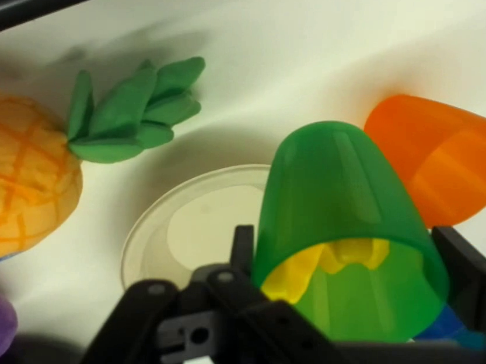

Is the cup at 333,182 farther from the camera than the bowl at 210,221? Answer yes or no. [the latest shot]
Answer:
No
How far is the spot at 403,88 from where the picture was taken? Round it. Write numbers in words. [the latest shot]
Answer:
Thirty-one centimetres
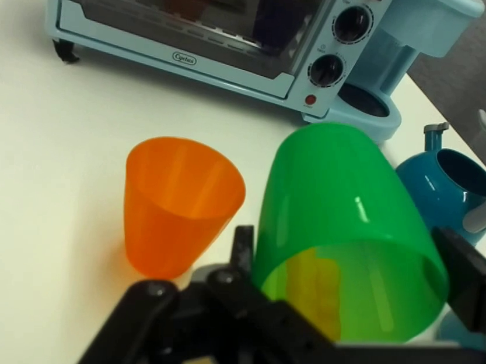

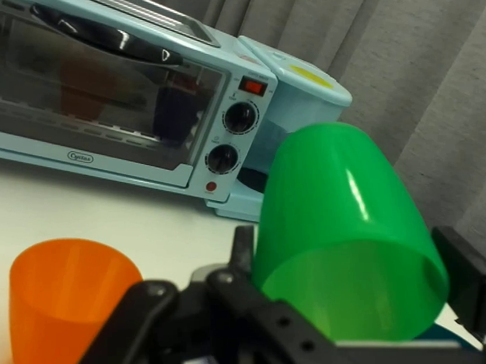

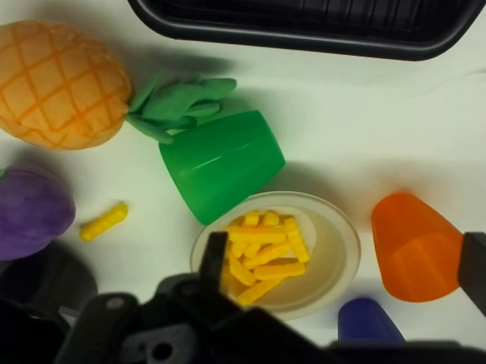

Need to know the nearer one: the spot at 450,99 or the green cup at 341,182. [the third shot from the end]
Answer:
The green cup at 341,182
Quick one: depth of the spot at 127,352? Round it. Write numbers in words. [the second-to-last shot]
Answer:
Nine centimetres
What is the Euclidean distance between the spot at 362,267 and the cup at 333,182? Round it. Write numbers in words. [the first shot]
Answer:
Five centimetres
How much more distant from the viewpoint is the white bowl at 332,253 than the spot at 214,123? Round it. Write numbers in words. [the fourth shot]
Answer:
Nine centimetres
